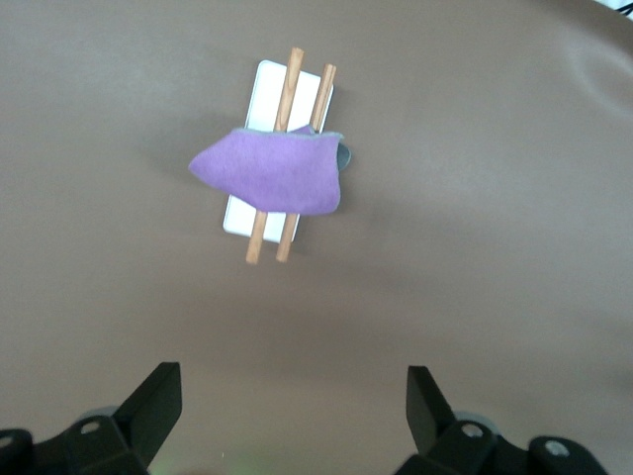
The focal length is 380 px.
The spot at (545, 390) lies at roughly 78 cm from the camera.
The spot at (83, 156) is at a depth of 50 cm.
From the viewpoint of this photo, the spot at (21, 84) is 47 cm away.
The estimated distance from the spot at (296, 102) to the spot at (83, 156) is 29 cm.
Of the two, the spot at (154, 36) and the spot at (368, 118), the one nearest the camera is the spot at (154, 36).
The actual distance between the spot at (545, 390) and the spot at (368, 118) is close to 67 cm.
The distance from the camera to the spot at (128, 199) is 53 cm.
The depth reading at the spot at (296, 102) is 53 cm.
